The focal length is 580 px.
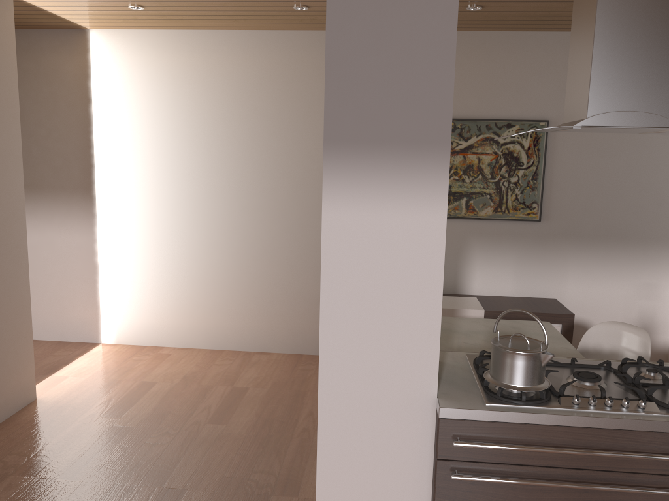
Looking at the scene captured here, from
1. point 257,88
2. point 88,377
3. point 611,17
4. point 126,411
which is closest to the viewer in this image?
point 611,17

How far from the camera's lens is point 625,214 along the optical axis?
15.2ft

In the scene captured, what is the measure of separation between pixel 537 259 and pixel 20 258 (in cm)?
382

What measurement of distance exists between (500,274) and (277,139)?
84.8 inches

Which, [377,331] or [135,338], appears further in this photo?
[135,338]

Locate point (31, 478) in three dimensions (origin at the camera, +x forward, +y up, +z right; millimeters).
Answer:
(3023, -1192, -1584)

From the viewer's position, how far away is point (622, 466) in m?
1.83

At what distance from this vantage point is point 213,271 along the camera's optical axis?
501 cm

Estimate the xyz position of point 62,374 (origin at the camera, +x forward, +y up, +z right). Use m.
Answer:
(4.45, -0.96, -2.09)

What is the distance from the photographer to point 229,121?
479 centimetres

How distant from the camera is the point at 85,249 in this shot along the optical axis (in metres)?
5.08

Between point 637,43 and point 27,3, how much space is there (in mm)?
3929

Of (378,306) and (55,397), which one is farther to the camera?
(55,397)

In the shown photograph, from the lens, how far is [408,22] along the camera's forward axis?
1.76m

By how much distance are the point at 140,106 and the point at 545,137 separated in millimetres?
3319

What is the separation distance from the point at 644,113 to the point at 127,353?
438 centimetres

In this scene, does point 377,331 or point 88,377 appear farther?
point 88,377

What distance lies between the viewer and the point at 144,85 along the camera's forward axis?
15.8 feet

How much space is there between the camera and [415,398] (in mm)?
1944

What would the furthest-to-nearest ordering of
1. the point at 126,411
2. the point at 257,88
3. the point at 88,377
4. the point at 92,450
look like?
the point at 257,88 > the point at 88,377 > the point at 126,411 > the point at 92,450

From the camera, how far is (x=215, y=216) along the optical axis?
16.2 ft

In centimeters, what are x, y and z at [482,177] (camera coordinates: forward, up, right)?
(466, 59, 119)

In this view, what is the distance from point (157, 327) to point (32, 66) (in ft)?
8.02
